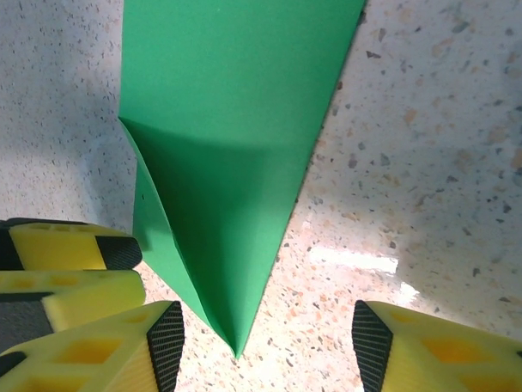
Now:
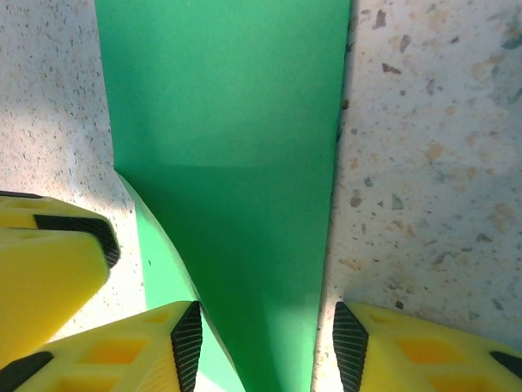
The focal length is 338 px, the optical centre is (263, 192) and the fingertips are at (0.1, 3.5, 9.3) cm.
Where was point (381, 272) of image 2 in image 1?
[376, 219]
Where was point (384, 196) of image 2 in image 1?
[374, 156]
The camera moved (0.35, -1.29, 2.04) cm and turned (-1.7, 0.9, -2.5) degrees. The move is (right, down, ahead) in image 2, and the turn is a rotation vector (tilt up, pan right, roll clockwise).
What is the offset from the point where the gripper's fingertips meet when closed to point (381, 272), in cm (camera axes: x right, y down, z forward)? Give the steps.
In image 1: (376, 219)
Lens distortion: small
With the camera's turn undone = (376, 219) rotated by (1.7, -0.9, 2.5) degrees = (369, 214)
Shift in y = 214 - 272 = -58 px
Pixels from centre = 214 - 192 = 22 px
Depth = (focal length * move down - pixels from centre * move ahead) / shift = (338 * (-1.29) - 22 * 2.04) / (-58) = (-436.02 - 44.88) / (-58) = -480.9 / (-58) = 8.3 cm
Right of the camera = (x - centre x) * depth / focal length = (381 - 263) * 8.3 / 338 = 2.9 cm
Down from the camera = (y - centre y) * depth / focal length = (272 - 192) * 8.3 / 338 = 2.0 cm
Offset = (right, down, depth) - fingertips = (2.9, 2.0, 8.3) - (0.1, 3.5, 9.3) = (2.8, -1.5, -1.0) cm
Is that point where the fingertips would close? maybe
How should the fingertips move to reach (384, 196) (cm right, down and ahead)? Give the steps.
In image 1: (374, 156)
Lens distortion: small
With the camera's turn undone = (374, 156) rotated by (1.7, -0.9, 2.5) degrees = (370, 151)
Shift in y = 151 - 196 = -45 px
Pixels from centre = 151 - 192 = -41 px
Depth = (focal length * move down - pixels from centre * move ahead) / shift = (338 * (-1.29) - (-41) * 2.04) / (-45) = (-436.02 - (-83.64)) / (-45) = -352.38 / (-45) = 7.8 cm
Right of the camera = (x - centre x) * depth / focal length = (384 - 263) * 7.8 / 338 = 2.8 cm
Down from the camera = (y - centre y) * depth / focal length = (196 - 192) * 7.8 / 338 = 0.1 cm
Offset = (right, down, depth) - fingertips = (2.8, 0.1, 7.8) - (0.1, 3.5, 9.3) = (2.7, -3.4, -1.5) cm
Is that point where the fingertips would close? no
